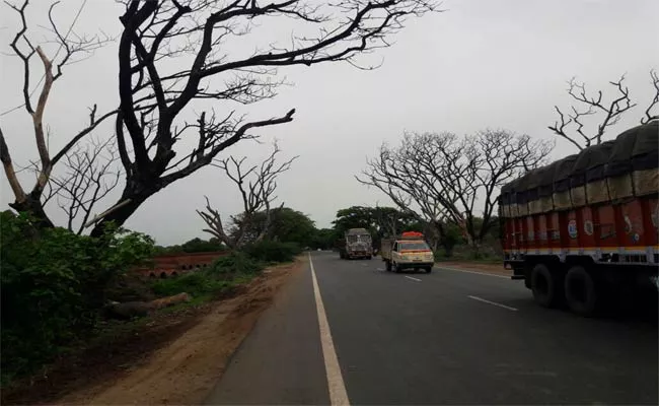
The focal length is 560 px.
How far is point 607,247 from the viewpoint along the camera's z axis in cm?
991

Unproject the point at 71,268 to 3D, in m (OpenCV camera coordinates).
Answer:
(-4.35, 1.10, 9.39)

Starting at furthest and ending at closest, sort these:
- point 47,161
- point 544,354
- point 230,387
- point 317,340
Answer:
point 47,161 > point 317,340 > point 544,354 > point 230,387

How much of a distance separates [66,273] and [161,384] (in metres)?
2.92

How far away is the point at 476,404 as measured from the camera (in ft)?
18.4

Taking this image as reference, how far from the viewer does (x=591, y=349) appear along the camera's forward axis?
7.96 m

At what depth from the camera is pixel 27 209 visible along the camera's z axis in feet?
39.4

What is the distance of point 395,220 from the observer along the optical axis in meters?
76.6

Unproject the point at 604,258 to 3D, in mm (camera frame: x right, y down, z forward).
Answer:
(4964, 996, 10047)

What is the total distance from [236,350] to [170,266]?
1016 inches

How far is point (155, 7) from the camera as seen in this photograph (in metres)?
13.0

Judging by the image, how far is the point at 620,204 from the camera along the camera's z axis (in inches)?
372

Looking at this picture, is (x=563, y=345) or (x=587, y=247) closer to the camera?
(x=563, y=345)

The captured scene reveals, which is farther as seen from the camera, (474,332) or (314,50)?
(314,50)

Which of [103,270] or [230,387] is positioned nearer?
[230,387]

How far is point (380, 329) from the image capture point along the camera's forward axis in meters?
10.5

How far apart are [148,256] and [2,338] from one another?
357 centimetres

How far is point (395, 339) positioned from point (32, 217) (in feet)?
21.4

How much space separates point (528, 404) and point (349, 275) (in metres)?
22.6

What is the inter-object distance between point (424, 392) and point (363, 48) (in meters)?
9.83

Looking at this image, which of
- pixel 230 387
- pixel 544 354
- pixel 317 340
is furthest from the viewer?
pixel 317 340

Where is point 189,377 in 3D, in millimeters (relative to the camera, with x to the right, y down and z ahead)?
(-1791, 2217, 7105)

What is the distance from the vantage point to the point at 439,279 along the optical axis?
23.0m
